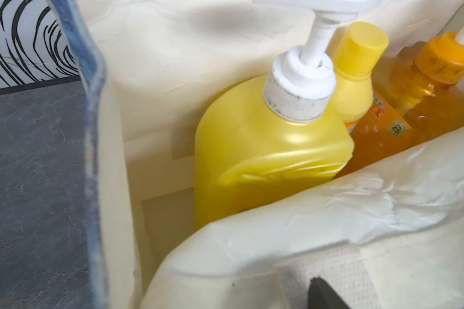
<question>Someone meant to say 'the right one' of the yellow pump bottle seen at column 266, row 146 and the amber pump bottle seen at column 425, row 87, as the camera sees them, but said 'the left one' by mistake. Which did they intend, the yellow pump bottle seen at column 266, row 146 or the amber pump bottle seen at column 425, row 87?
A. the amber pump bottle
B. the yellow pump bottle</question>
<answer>A</answer>
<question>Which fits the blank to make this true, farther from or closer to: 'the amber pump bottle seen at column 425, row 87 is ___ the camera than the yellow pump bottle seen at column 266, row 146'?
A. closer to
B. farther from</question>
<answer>B</answer>
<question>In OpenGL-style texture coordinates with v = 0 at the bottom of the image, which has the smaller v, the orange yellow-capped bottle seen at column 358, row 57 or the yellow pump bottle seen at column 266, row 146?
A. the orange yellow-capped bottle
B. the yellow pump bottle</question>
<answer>B</answer>
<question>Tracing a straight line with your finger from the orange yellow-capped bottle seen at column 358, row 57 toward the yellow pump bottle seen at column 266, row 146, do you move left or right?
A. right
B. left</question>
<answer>B</answer>
